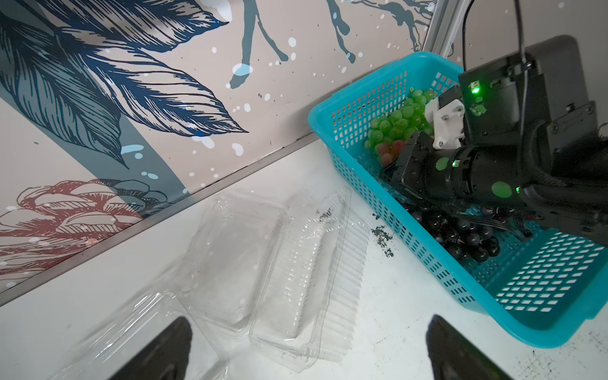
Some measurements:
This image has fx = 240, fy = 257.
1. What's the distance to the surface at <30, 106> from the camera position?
About 26.9cm
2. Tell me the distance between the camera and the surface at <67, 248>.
About 39.7cm
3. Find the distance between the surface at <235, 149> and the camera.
About 44.7cm
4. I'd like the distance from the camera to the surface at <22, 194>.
About 31.9cm
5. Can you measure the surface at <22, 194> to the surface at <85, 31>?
About 22.4cm
